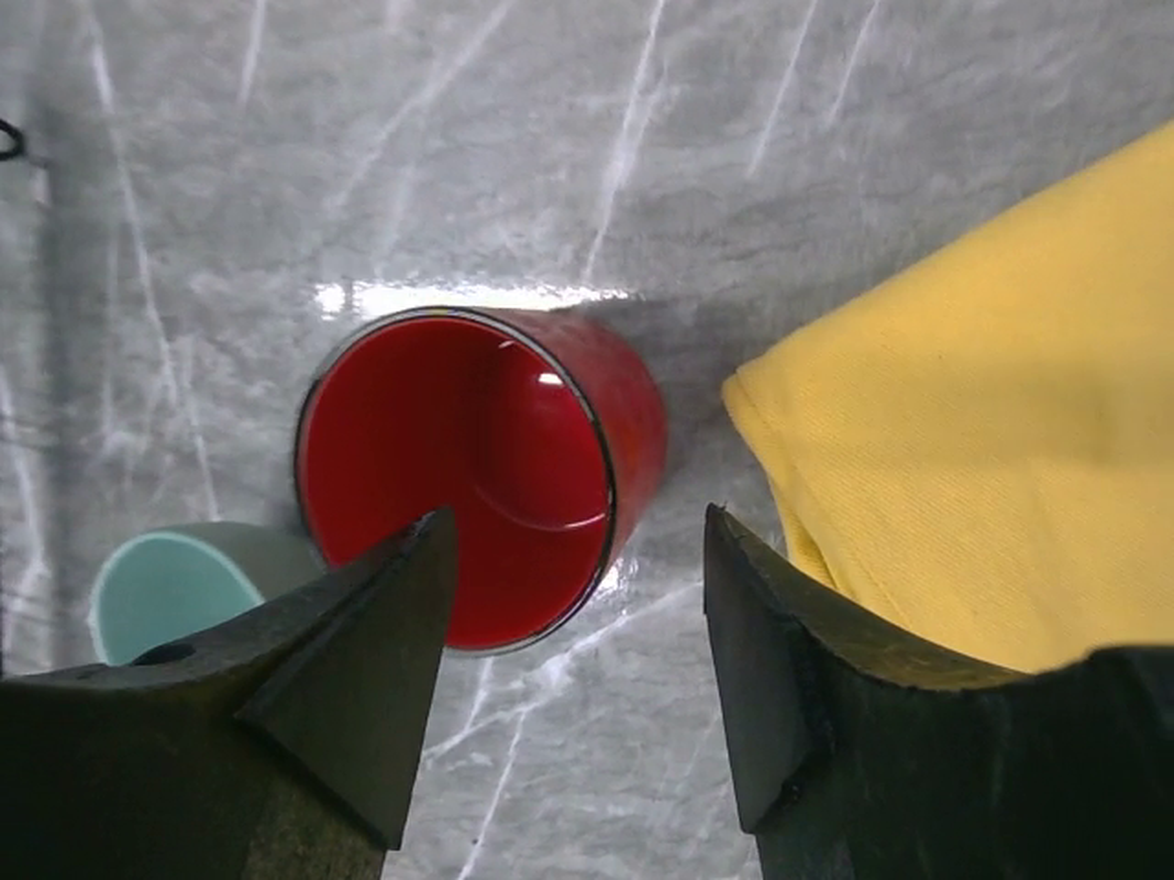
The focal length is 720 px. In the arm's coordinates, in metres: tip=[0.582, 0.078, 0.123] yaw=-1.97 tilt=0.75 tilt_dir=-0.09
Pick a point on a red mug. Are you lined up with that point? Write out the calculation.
Red mug: at (520, 420)
Going straight down, the gripper lands at: (619, 488)
Error right in the picture: about -0.053 m
Error up in the picture: about 0.007 m
Picture right, in the arm's axes = (cos(yaw), sin(yaw)) = (cos(-1.97), sin(-1.97)) = (-0.389, -0.921)
Picture up, in the arm's axes = (-sin(yaw), cos(yaw)) = (0.921, -0.389)
Move = error right * picture right + error up * picture up = -0.053 * (-0.389, -0.921) + 0.007 * (0.921, -0.389) = (0.027, 0.046) m
Target = tip + move = (0.582, 0.078) + (0.027, 0.046) = (0.609, 0.124) m
Length of the move = sqrt(0.027^2 + 0.046^2) = 0.053 m
Lined up (within 0.02 m)? 0.053 >= 0.02, so no
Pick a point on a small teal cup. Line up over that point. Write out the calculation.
Small teal cup: at (173, 582)
Going straight down, the gripper lands at: (619, 488)
Error right in the picture: about -0.178 m
Error up in the picture: about -0.053 m
Picture right, in the arm's axes = (cos(yaw), sin(yaw)) = (cos(-1.97), sin(-1.97)) = (-0.389, -0.921)
Picture up, in the arm's axes = (-sin(yaw), cos(yaw)) = (0.921, -0.389)
Move = error right * picture right + error up * picture up = -0.178 * (-0.389, -0.921) + (-0.053) * (0.921, -0.389) = (0.020, 0.185) m
Target = tip + move = (0.582, 0.078) + (0.020, 0.185) = (0.602, 0.263) m
Length of the move = sqrt(0.020^2 + 0.185^2) = 0.186 m
Already lined up (within 0.02 m)? 0.186 >= 0.02, so no
